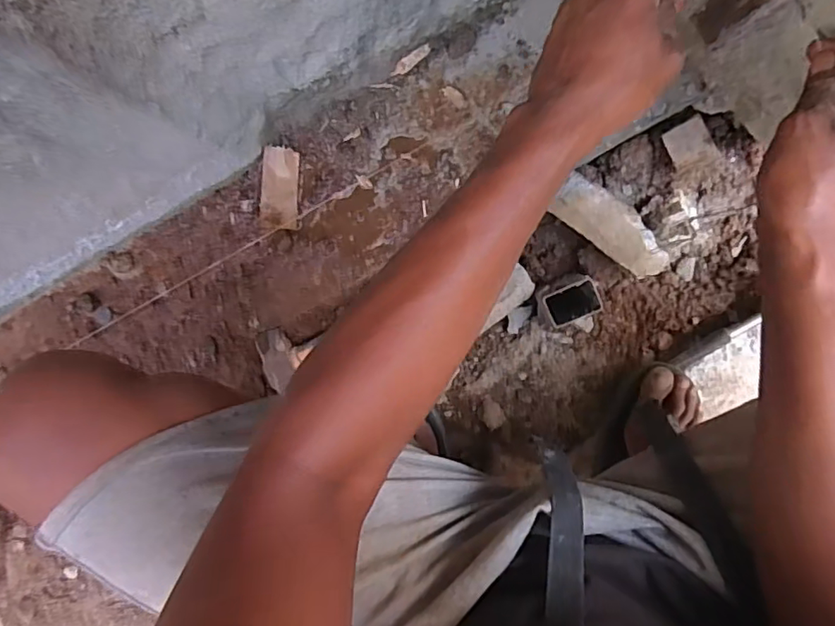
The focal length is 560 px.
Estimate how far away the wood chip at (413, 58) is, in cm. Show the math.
Opposite edges: (392, 76), (429, 44)
Physical span ≈ 5.6 cm
Span in the image = √((429 - 392)² + (76 - 44)²) = 49 px
Distance from the camera = focal length × physical span / span in the image = 560 × 5.6 / 49 = 64.0 cm
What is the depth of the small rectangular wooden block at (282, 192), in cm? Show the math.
Opposite edges: (280, 146), (278, 229)
Physical span ≈ 9.9 cm
Span in the image = √((280 - 278)² + (229 - 146)²) = 83 px
Distance from the camera = focal length × physical span / span in the image = 560 × 9.9 / 83 = 66.8 cm
